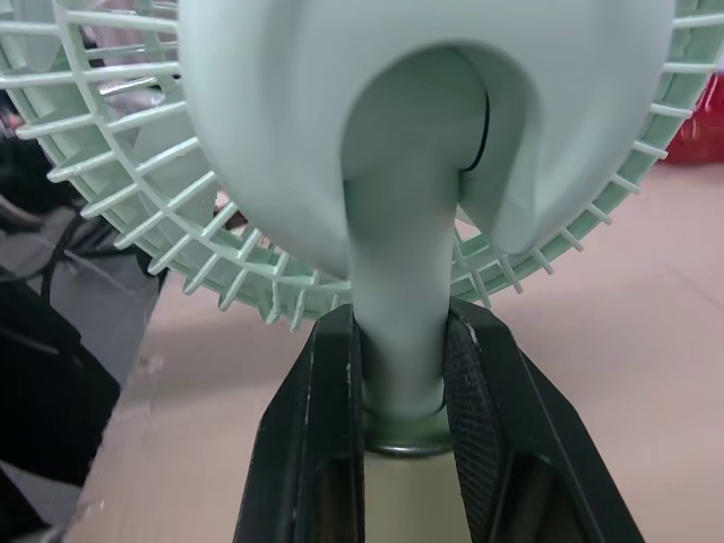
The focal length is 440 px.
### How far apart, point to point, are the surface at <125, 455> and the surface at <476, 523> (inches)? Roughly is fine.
10 in

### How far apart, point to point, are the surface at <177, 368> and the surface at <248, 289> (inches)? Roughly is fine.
10 in

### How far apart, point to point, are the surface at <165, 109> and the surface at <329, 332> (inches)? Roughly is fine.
2 in

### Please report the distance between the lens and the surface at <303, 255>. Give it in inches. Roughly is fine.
2 in

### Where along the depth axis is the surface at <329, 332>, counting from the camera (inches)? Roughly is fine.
3 in

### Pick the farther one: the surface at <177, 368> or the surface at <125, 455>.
the surface at <177, 368>

